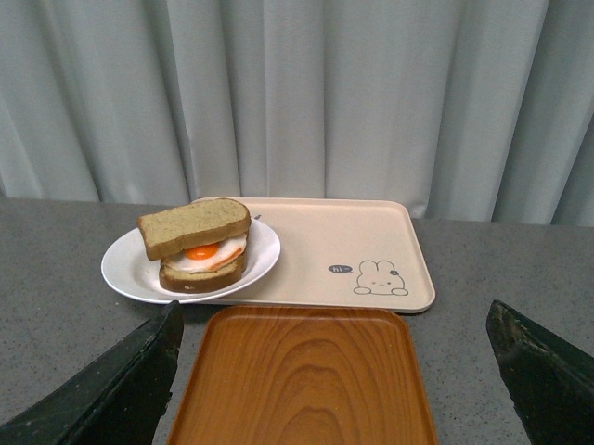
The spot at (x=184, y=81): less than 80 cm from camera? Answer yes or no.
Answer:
Yes.
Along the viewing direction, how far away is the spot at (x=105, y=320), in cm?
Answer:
That's 43.3 cm.
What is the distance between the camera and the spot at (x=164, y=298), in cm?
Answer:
The depth is 41.9 cm.
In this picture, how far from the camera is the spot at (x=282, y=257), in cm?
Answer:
53.1 cm or so.
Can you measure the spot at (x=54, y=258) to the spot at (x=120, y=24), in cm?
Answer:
The distance is about 35.1 cm.
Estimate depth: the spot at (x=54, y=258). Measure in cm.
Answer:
Close to 54.2 cm.
